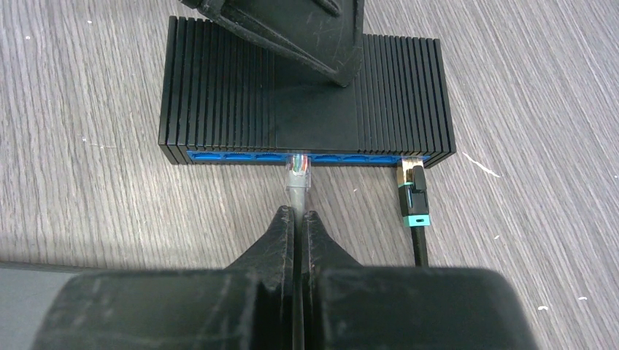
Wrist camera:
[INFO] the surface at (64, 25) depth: 0.166 metres
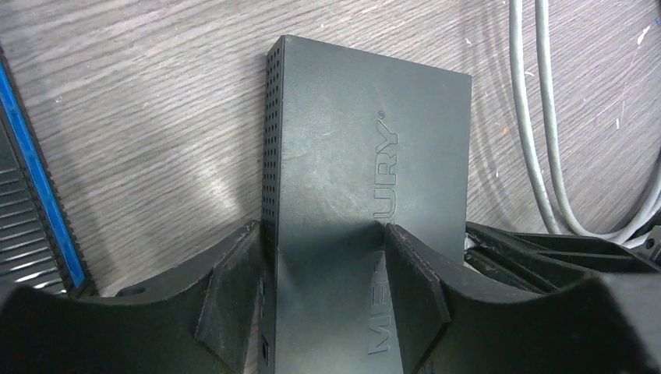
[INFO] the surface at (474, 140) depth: 0.211 metres
